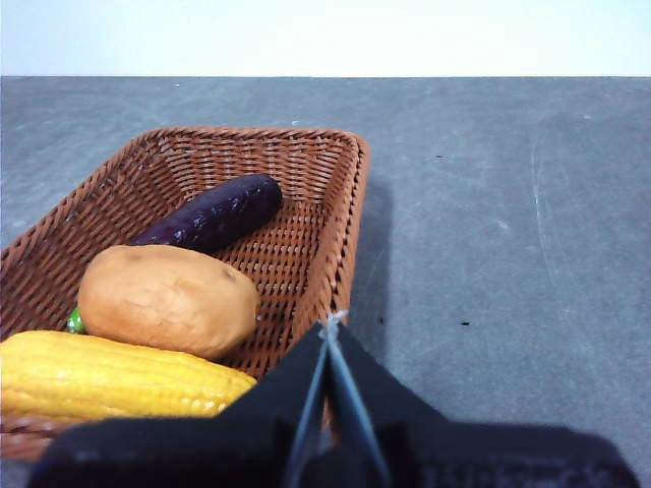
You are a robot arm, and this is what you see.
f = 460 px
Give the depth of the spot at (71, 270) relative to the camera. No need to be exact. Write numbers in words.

Twenty-eight centimetres

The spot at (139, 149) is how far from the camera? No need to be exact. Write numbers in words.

Thirty-six centimetres

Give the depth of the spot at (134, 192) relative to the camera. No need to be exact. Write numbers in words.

Thirty-five centimetres

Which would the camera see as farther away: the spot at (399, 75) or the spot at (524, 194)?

The spot at (399, 75)

